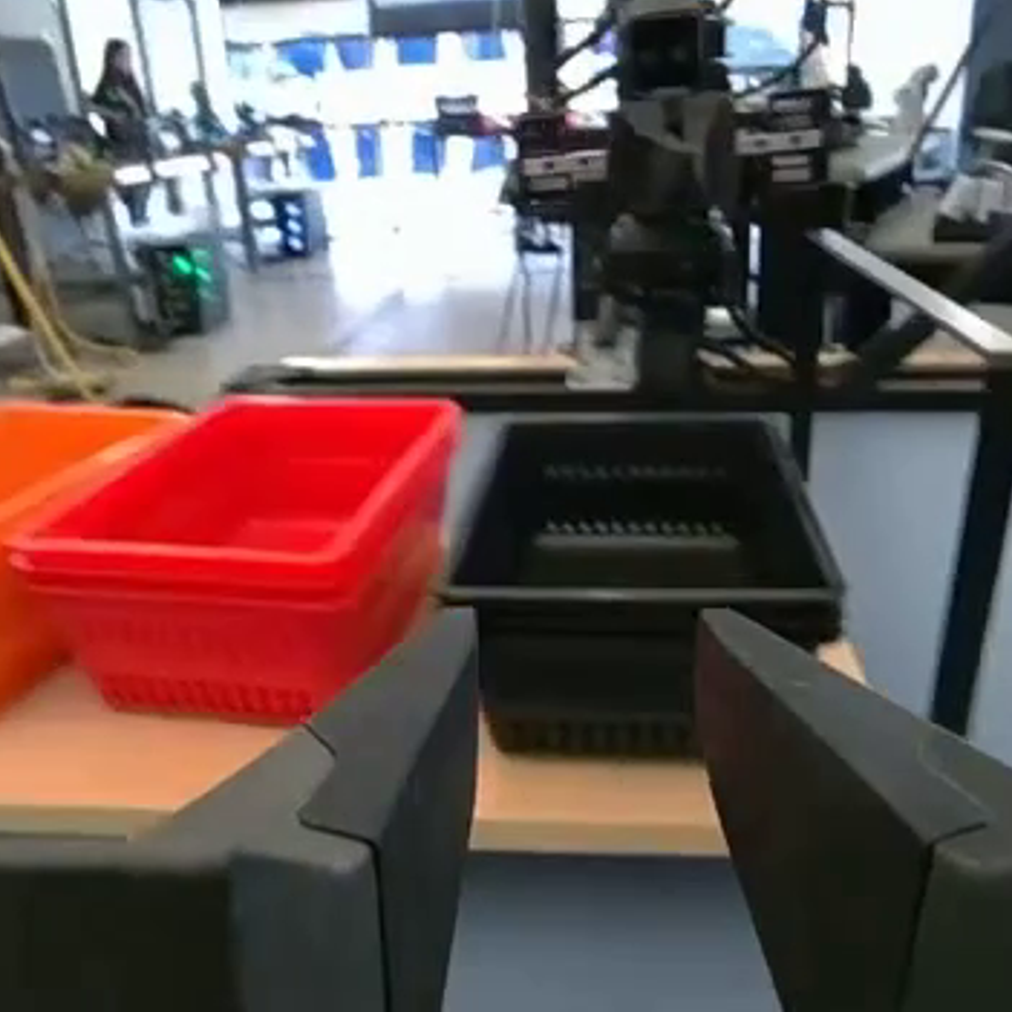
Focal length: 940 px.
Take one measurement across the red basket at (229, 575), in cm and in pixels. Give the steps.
Physical span ~ 15.9 cm
Edges: (90, 674), (453, 434)
Span in pixels = sqrt((453 - 90)**2 + (674 - 434)**2) = 435 px
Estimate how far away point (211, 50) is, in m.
4.55
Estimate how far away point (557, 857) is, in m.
0.31
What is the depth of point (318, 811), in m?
0.06
